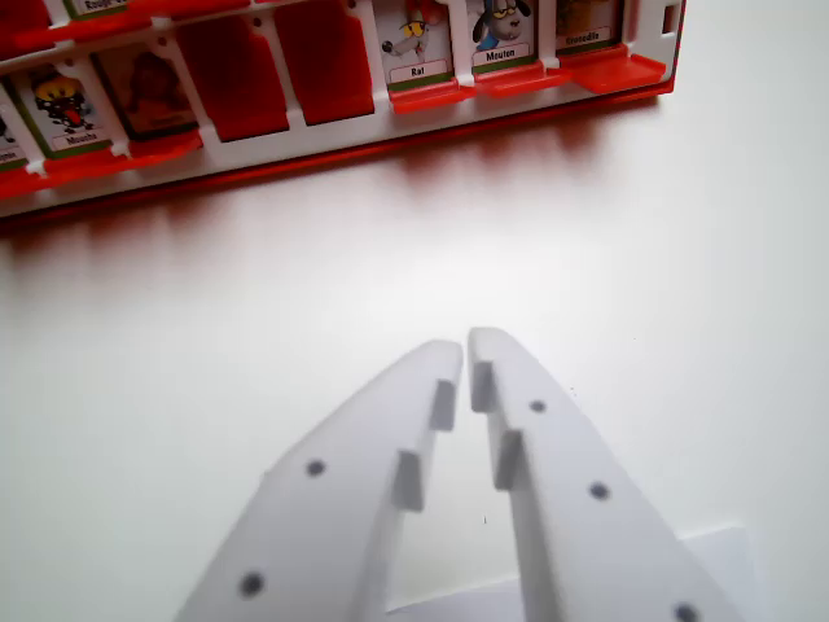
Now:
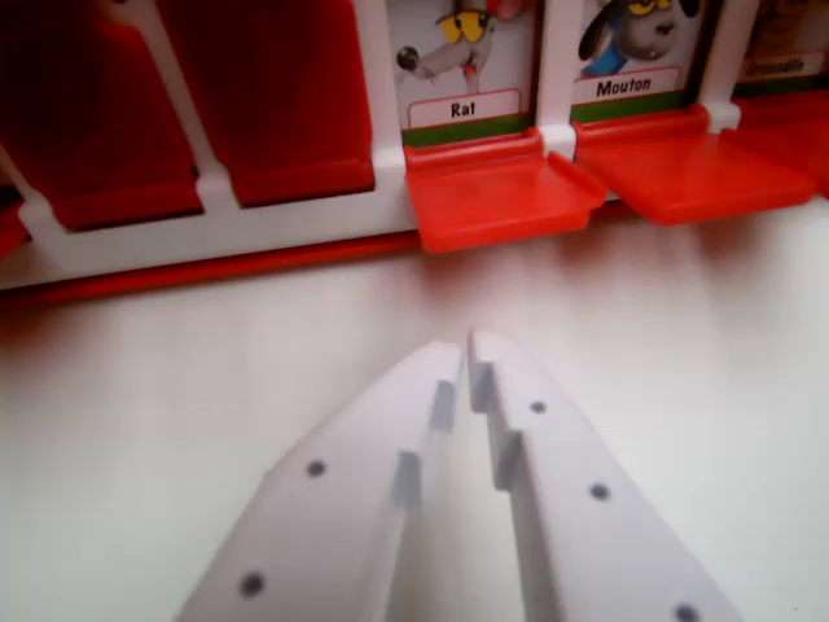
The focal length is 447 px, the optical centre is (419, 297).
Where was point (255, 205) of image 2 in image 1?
[315, 123]
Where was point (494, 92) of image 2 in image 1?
[432, 61]
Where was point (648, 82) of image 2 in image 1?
[512, 51]
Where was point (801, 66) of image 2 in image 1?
[597, 36]
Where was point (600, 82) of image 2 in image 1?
[487, 53]
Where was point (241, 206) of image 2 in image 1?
[307, 124]
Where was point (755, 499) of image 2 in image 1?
[600, 279]
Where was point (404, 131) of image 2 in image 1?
[388, 84]
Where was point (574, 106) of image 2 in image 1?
[475, 66]
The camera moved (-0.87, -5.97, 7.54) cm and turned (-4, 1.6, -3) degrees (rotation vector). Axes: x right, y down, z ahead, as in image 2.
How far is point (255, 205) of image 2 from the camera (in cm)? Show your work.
Match in image 1: (315, 123)
Lens distortion: small
Corrected for the turn = (315, 123) rotated by (4, -1.6, 3) degrees = (309, 79)
Parallax in y = 79 − 205 = -126 px
Pixels from centre = 79 − 297 = -218 px
Depth = (focal length × move down − pixels from centre × move ahead) / parallax = (447 × (-5.97) − (-218) × 7.54) / (-126) = (-2668.59 − (-1643.72)) / (-126) = -1024.87 / (-126) = 8.1 cm
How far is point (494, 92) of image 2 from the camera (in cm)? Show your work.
Match in image 1: (432, 61)
Lens distortion: small
Corrected for the turn = (432, 61) rotated by (4, -1.6, 3) degrees = (433, 20)
Parallax in y = 20 − 92 = -72 px
Pixels from centre = 20 − 297 = -277 px
Depth = (focal length × move down − pixels from centre × move ahead) / parallax = (447 × (-5.97) − (-277) × 7.54) / (-72) = (-2668.59 − (-2088.58)) / (-72) = -580.01 / (-72) = 8.1 cm
